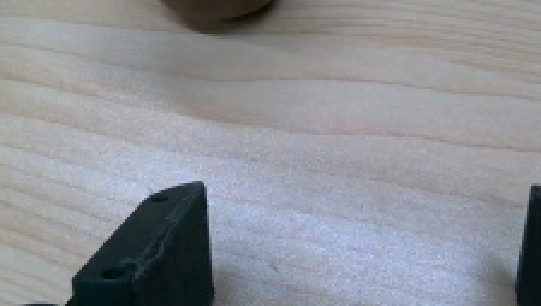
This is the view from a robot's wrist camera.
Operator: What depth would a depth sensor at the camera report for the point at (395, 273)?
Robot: ~10.4 centimetres.
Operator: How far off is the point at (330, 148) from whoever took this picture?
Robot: ~12.3 centimetres.
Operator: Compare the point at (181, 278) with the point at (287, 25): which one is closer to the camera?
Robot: The point at (181, 278).
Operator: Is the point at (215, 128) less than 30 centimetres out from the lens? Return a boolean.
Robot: True
